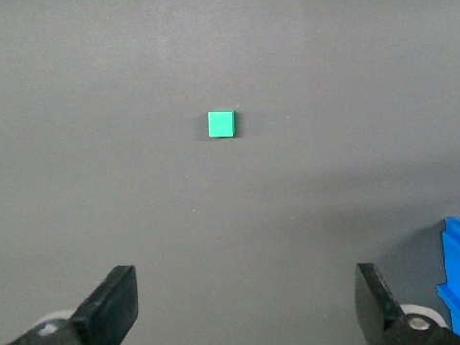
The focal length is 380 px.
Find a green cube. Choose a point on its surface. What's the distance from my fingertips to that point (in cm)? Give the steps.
Where the fingertips would meet: pixel (247, 289), depth ≈ 16.4 cm
Green cube: pixel (222, 121), depth ≈ 55.5 cm
Ahead = object depth - fingertip depth = 55.5 - 16.4 = 39.1 cm
Right of the fingertips ≈ -6.2 cm
Down from the fingertips ≈ -10.1 cm
Total distance = √(ahead² + right² + down²) = √(39.1² + (-6.2)² + (-10.1)²) = 40.9 cm
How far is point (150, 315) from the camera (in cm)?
63.4
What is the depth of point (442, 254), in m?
0.616
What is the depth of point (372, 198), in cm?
60.0
